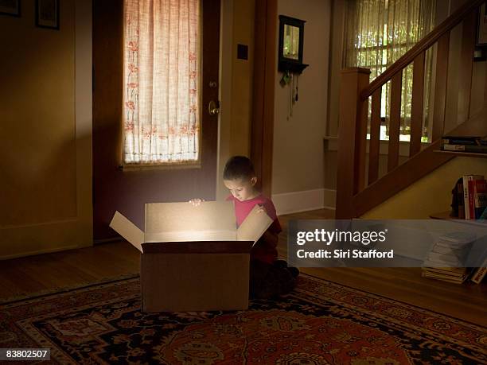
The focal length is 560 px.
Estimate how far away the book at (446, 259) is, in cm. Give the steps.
Edge pixels: (424, 260), (462, 258)
Physical span: about 20.3 cm
Apparent span = sqrt((462 - 424)^2 + (260 - 258)^2) = 38 px
Distance = focal length * physical span / apparent span = 560 * 20.3 / 38 = 299.2 cm
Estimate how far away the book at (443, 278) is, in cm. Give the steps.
Edge pixels: (421, 275), (465, 279)
Physical span: about 23.7 cm
Apparent span = sqrt((465 - 421)^2 + (279 - 275)^2) = 44 px
Distance = focal length * physical span / apparent span = 560 * 23.7 / 44 = 301.6 cm
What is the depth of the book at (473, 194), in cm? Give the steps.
Edge pixels: (474, 174), (474, 219)
Physical span: about 24.1 cm
Apparent span = 219 - 174 = 45 px
Distance = focal length * physical span / apparent span = 560 * 24.1 / 45 = 299.9 cm
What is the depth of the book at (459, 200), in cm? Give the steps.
Edge pixels: (459, 178), (460, 218)
Physical span: about 22.3 cm
Apparent span = sqrt((460 - 459)^2 + (218 - 178)^2) = 40 px
Distance = focal length * physical span / apparent span = 560 * 22.3 / 40 = 312.2 cm
